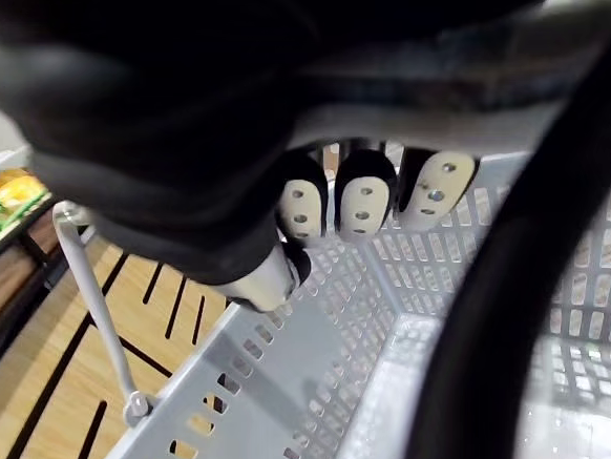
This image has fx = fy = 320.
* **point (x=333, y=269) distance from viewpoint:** 30 cm.
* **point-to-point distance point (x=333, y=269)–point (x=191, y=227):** 24 cm.
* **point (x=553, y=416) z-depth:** 25 cm.
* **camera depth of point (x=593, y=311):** 25 cm.
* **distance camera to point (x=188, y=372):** 19 cm.
